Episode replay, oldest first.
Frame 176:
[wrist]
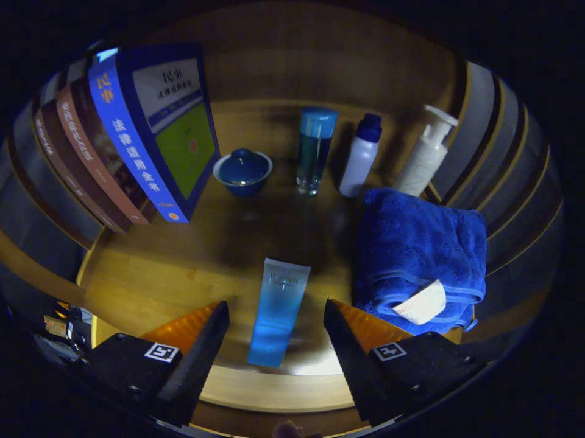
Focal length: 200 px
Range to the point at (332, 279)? around 20.3 centimeters
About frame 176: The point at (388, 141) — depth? around 27.1 centimeters
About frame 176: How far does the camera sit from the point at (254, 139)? around 29.5 centimeters
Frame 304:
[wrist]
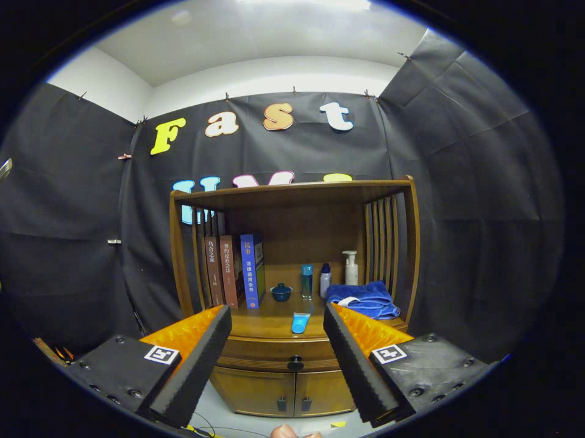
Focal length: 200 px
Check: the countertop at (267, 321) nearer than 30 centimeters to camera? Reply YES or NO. NO
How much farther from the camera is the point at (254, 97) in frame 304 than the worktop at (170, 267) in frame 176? 96.5 centimeters
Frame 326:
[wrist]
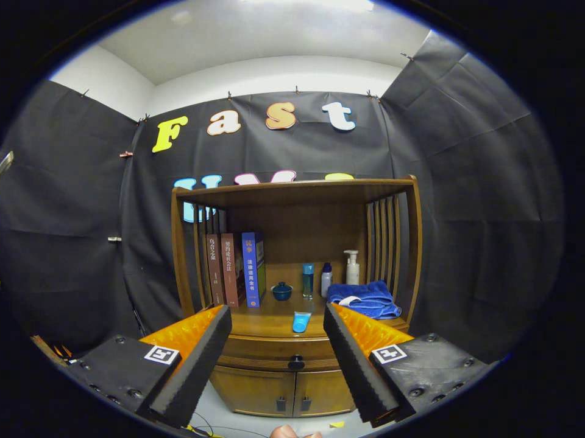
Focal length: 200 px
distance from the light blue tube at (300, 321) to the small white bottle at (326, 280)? around 21.8 centimeters
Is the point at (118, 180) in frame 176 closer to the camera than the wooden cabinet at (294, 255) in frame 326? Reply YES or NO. YES
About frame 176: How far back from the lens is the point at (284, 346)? around 14.2 centimeters
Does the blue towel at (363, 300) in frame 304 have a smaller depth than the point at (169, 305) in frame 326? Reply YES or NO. YES
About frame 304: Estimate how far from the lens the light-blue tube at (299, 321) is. around 42.7 centimeters
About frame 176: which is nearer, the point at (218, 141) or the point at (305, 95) the point at (305, 95)
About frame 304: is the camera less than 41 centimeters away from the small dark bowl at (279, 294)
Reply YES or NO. NO
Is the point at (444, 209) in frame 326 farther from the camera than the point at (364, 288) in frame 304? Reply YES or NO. YES
